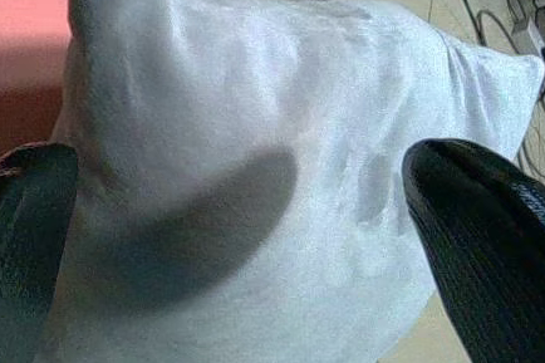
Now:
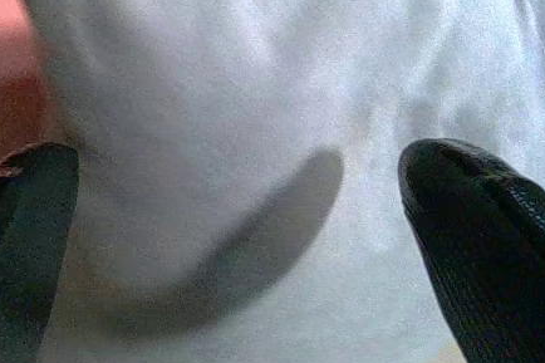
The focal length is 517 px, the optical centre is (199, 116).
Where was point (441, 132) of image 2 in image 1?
[393, 182]
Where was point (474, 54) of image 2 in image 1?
[421, 119]
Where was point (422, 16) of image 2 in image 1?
[388, 85]
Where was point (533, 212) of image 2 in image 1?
on the gripper
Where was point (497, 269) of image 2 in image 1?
on the gripper
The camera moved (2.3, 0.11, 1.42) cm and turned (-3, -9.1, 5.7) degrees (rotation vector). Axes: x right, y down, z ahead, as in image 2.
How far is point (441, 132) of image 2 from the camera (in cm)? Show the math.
In image 1: (393, 182)
Lens distortion: small
Without the rotation = (393, 182) rotated by (3, 9.1, -5.7) degrees = (497, 133)
Disparity in x = 497 - 441 = 56 px
Pixels from centre = 497 - 199 = 298 px
Depth = (focal length * move right - pixels from centre * move ahead) / disparity = (517 * 2.3 - 298 * 1.42) / 56 = (1189.1 - 423.16) / 56 = 765.94 / 56 = 13.7 cm
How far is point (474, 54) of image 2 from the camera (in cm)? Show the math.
In image 1: (421, 119)
Lens distortion: small
Without the rotation = (421, 119) rotated by (3, 9.1, -5.7) degrees = (525, 63)
Disparity in x = 525 - 474 = 51 px
Pixels from centre = 525 - 199 = 326 px
Depth = (focal length * move right - pixels from centre * move ahead) / disparity = (517 * 2.3 - 326 * 1.42) / 51 = (1189.1 - 462.92) / 51 = 726.18 / 51 = 14.2 cm
